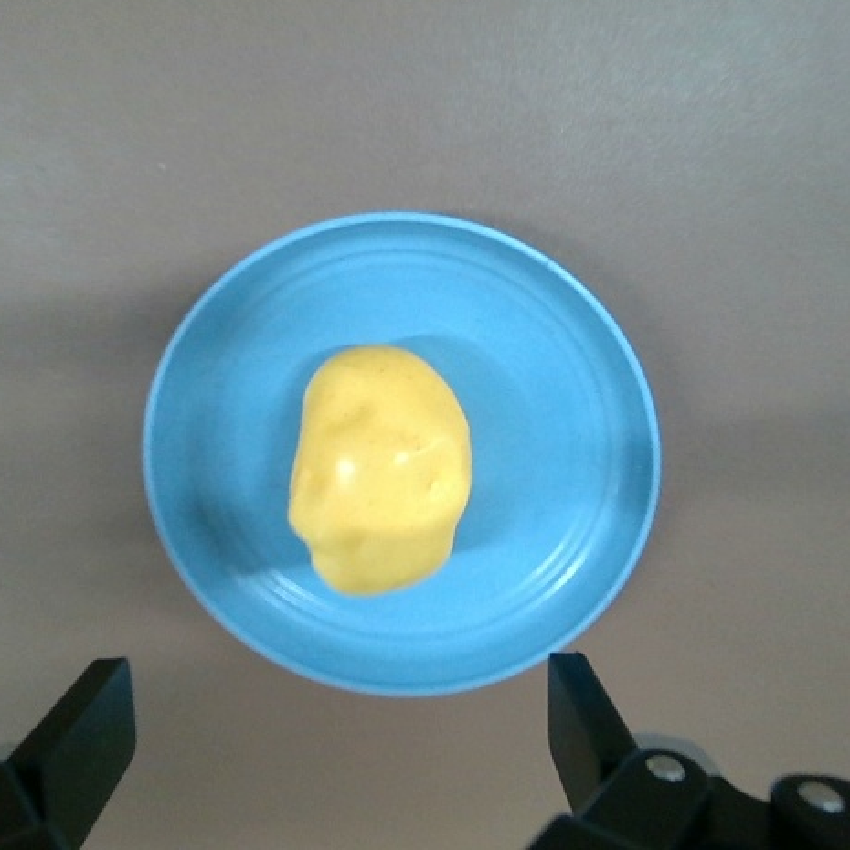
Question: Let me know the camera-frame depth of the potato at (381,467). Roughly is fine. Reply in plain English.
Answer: In camera coordinates, the potato at (381,467) has a depth of 24 cm.

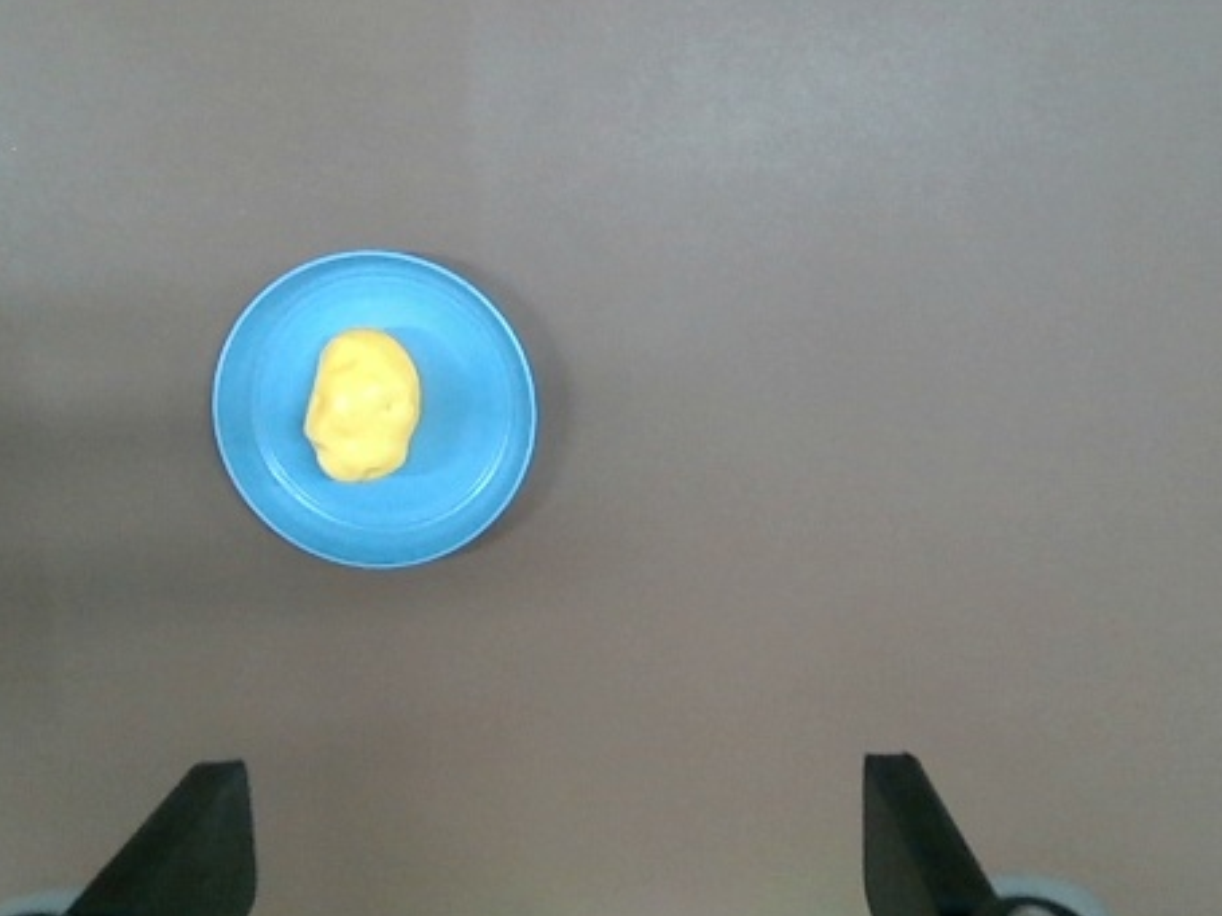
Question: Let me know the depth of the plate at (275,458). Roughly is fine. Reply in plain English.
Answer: In camera coordinates, the plate at (275,458) has a depth of 66 cm.

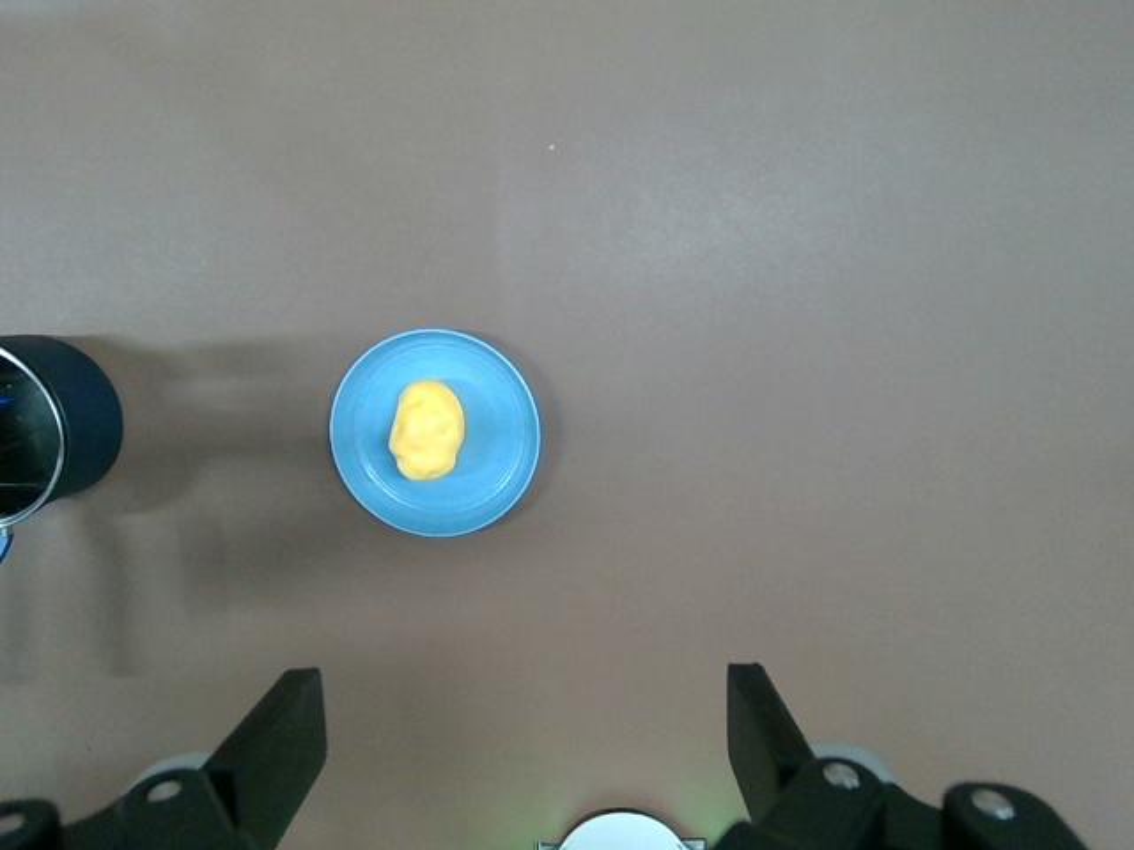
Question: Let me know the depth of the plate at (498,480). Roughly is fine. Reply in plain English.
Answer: In camera coordinates, the plate at (498,480) has a depth of 66 cm.

